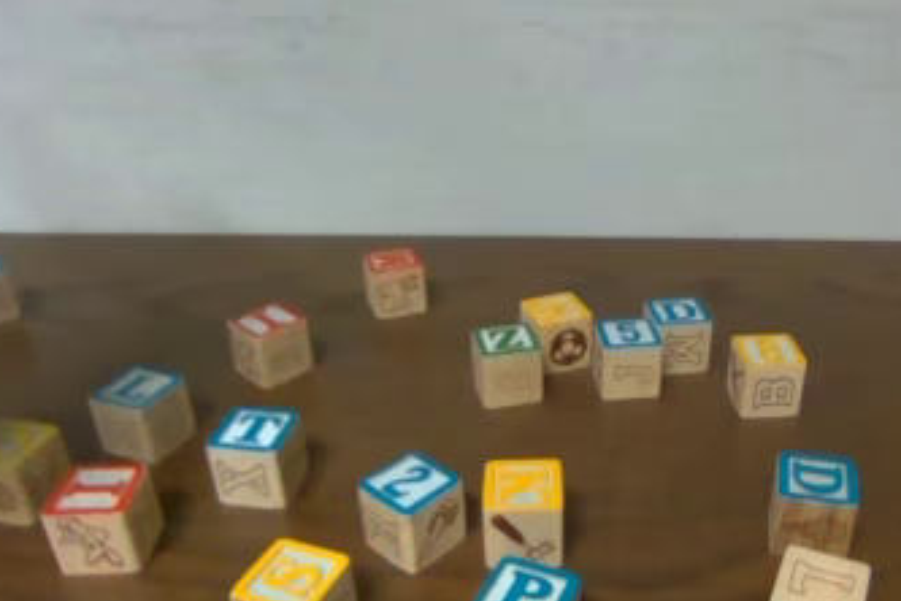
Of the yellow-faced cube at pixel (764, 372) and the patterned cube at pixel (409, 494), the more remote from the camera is the yellow-faced cube.
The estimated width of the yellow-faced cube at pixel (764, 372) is 37 mm.
